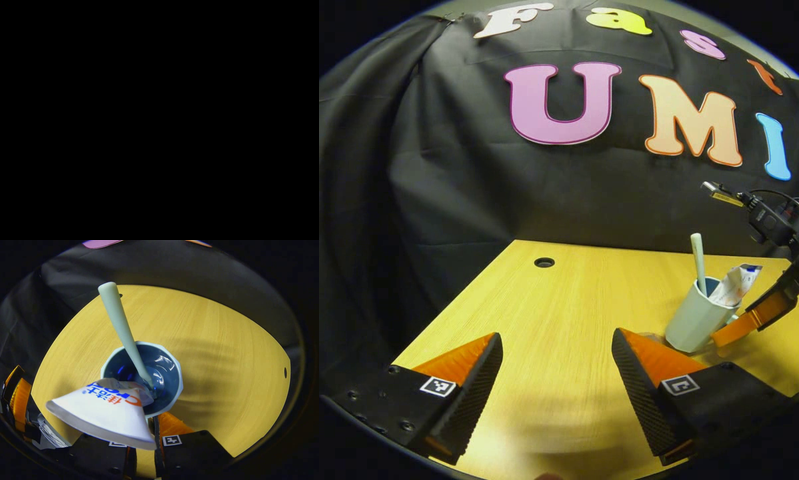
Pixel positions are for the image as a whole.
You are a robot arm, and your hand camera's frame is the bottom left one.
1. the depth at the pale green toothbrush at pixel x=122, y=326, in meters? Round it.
0.07 m
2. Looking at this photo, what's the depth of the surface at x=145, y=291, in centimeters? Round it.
31 cm
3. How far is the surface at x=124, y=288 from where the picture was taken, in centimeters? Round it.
33 cm
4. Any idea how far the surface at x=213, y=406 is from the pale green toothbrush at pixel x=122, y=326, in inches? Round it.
9 in
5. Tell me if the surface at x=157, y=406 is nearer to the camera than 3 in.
nope
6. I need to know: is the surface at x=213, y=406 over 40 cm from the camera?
nope
